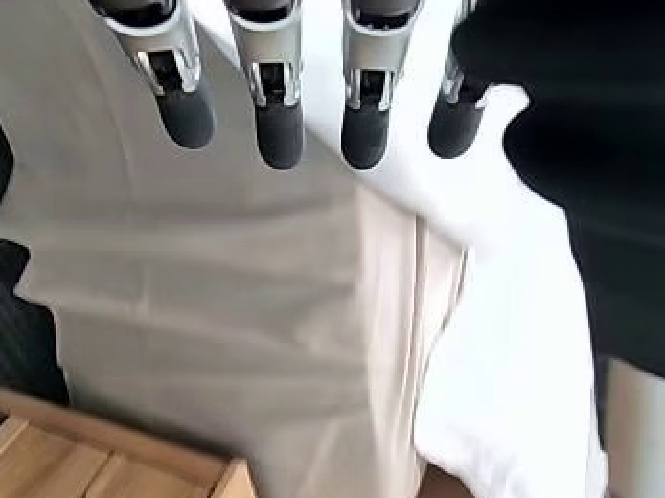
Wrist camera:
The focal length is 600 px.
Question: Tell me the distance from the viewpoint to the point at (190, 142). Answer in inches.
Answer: 7.2 in

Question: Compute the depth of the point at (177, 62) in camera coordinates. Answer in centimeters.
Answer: 14.9 cm

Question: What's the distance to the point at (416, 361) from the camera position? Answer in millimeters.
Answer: 650 mm

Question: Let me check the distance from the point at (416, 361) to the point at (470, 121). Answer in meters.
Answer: 0.520 m

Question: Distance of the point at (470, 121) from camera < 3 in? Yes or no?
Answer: no

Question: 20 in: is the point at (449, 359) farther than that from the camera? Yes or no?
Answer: yes

